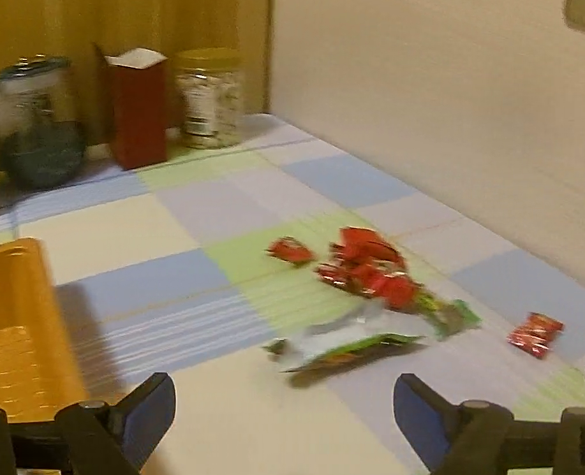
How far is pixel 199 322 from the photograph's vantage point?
14.34 inches

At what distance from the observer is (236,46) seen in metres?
0.767

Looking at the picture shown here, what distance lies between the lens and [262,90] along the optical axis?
0.837m

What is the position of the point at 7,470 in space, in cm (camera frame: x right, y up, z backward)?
(-4.9, -3.9, -6.3)

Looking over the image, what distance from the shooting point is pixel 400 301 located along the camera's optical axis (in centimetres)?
37.4

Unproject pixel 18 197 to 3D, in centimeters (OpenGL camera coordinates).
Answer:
(-35.5, 5.6, -54.5)

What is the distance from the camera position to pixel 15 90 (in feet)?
1.625

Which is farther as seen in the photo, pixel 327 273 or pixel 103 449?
pixel 327 273

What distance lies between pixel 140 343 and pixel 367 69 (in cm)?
47.8

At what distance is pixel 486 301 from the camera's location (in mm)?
401

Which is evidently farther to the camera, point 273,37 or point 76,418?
point 273,37

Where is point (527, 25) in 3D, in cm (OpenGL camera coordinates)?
(23.9, 21.8, -40.8)

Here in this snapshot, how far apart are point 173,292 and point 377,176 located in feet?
1.131

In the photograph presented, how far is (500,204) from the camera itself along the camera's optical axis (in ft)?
1.644

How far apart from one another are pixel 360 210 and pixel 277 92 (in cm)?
37.8

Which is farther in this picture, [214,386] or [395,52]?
[395,52]

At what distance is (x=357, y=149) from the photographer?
690 millimetres

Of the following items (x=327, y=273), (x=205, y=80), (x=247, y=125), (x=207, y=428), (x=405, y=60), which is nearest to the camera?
(x=207, y=428)

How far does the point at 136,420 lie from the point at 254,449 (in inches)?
7.01

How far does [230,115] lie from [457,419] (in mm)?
638

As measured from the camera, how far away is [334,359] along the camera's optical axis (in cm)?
31.3

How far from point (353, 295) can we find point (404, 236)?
123 mm

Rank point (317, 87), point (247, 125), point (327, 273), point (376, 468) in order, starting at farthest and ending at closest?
point (247, 125) → point (317, 87) → point (327, 273) → point (376, 468)
